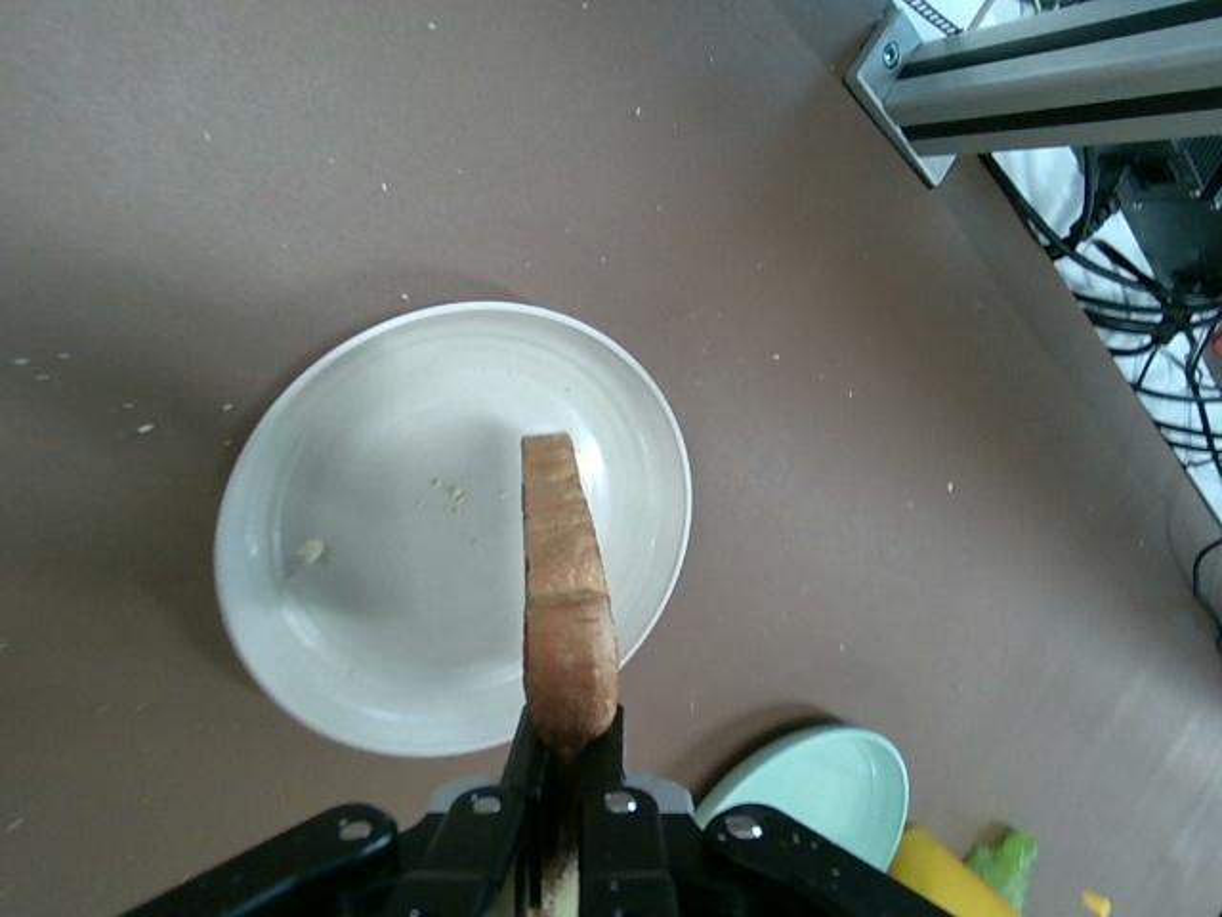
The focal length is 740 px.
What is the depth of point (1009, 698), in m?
0.603
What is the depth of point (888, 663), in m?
0.510
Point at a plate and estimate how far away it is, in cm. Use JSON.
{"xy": [361, 574], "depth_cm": 30.5}
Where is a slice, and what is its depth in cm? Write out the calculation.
Pixel: (566, 595)
Edges: (525, 597), (609, 596)
Size in the image = √((609 - 525)² + (597 - 596)²) = 84 px
Actual size ≈ 1.7 cm
Depth = focal length × actual size / size in the image = 740 × 1.7 / 84 = 15.0 cm
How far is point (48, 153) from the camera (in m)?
0.228
